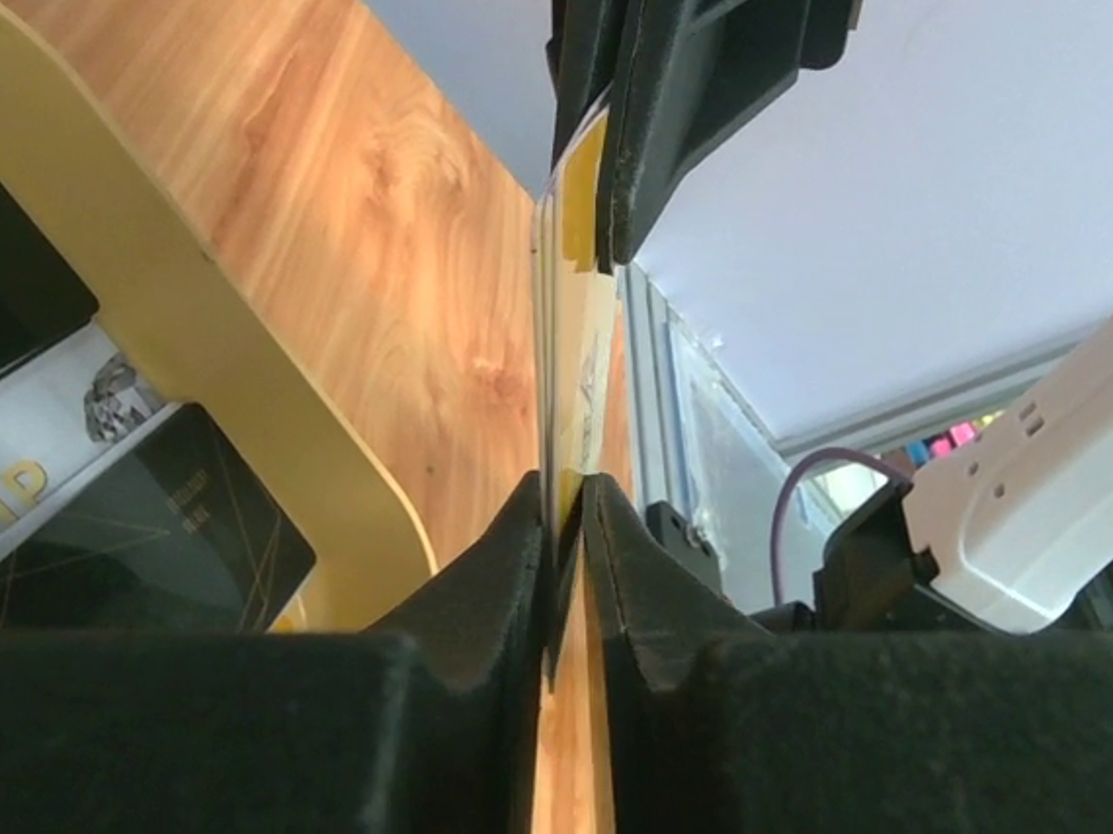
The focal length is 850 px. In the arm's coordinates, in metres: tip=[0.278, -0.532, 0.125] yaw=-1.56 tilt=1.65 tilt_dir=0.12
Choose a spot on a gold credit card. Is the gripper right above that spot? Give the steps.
Gold credit card: at (575, 291)
Spot straight below the gripper: (218, 641)
Error right in the picture ≈ -0.032 m (measured in the arm's xy plane; from this camera angle, the point appears right of the landing spot)
Error up in the picture ≈ 0.000 m
Picture right, in the arm's axes = (cos(yaw), sin(yaw)) = (cos(-1.56), sin(-1.56)) = (0.011, -1.000)
Picture up, in the arm's axes = (-sin(yaw), cos(yaw)) = (1.000, 0.011)
Move = error right × picture right + error up × picture up = -0.032 × (0.011, -1.000) + 0.000 × (1.000, 0.011) = (0.000, 0.032) m
New position = tip + move = (0.278, -0.532) + (0.000, 0.032) = (0.278, -0.500) m
Distance to move = √(0.000² + 0.032²) = 0.032 m
Lined up (within 0.02 m)? 0.032 ≥ 0.02, so no
